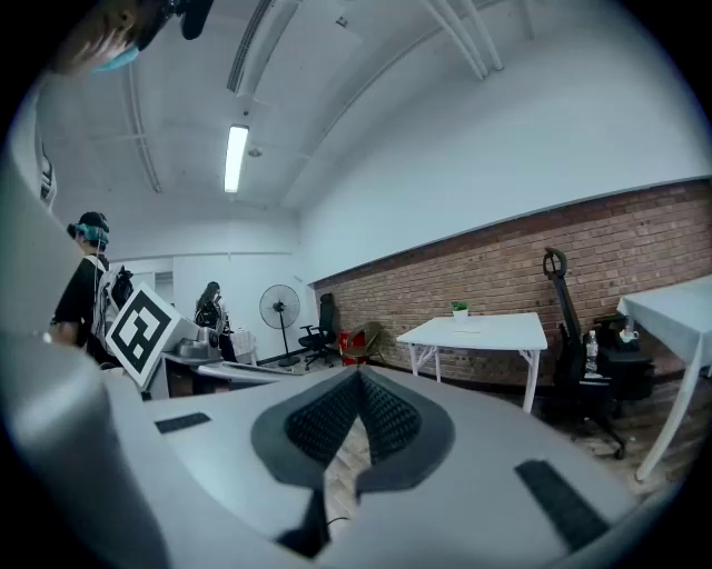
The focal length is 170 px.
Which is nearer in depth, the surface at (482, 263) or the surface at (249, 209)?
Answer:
surface at (482, 263)
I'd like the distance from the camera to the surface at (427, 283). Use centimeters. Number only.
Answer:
162
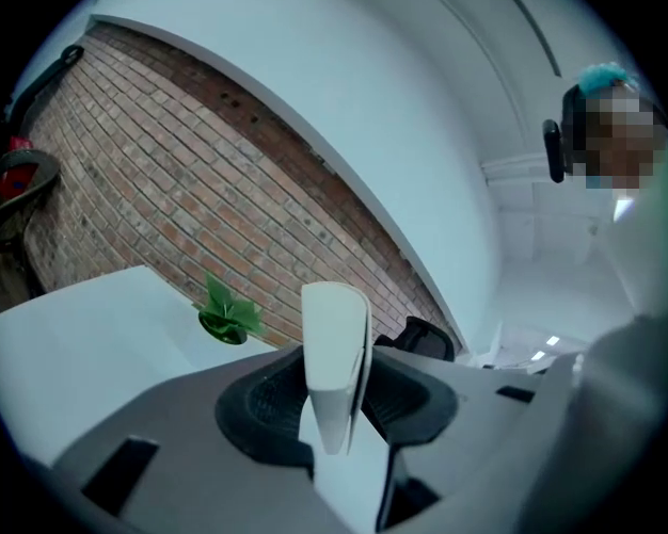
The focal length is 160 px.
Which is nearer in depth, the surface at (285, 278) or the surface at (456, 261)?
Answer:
surface at (285, 278)
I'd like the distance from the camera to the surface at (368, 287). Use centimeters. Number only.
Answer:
85
